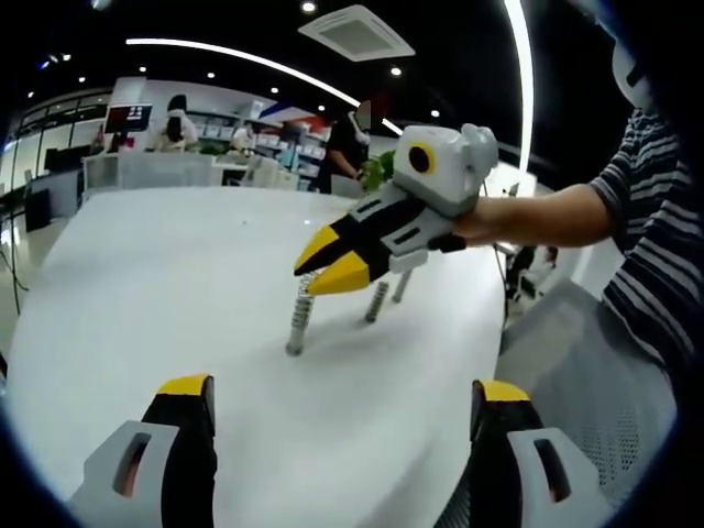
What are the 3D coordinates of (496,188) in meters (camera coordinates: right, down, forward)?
(3.101, -1.756, 3.935)

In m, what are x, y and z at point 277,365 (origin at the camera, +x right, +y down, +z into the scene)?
(-0.064, 0.084, 0.193)

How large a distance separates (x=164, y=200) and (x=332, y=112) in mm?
5557

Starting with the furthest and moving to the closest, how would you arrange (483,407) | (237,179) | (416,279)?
1. (237,179)
2. (416,279)
3. (483,407)

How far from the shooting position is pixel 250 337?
0.21 metres

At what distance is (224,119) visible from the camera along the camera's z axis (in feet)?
11.08

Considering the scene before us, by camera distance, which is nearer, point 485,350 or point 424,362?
point 424,362

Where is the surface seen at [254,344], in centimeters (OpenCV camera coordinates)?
(-9.1, 7.0, 20.6)

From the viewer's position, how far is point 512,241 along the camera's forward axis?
8.79 inches

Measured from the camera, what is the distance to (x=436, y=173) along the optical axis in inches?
6.32

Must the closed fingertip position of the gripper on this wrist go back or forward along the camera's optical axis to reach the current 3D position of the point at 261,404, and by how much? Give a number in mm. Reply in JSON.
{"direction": "forward", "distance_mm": 35}

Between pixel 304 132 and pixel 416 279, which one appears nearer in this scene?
pixel 416 279

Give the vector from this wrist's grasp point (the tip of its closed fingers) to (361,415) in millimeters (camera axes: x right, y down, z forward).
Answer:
(7, 59, 51)

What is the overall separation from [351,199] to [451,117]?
3812 mm

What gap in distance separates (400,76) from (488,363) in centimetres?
449.2

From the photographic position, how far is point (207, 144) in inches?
133.04

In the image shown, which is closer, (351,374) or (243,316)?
(351,374)

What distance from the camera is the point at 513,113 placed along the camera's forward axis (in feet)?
7.90

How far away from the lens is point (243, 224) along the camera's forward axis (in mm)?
523

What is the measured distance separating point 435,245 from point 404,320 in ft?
0.55

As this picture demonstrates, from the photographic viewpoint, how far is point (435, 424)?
168 mm

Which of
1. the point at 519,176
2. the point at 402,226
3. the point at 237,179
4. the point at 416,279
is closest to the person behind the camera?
the point at 402,226

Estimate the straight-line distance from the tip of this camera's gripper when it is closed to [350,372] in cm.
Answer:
10.1

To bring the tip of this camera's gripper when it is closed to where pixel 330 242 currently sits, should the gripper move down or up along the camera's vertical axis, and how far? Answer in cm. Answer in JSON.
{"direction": "up", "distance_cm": 8.3}

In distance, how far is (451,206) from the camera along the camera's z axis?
0.560 ft

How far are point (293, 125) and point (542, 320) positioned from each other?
13.461 feet

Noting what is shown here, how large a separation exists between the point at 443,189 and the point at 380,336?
18.4cm
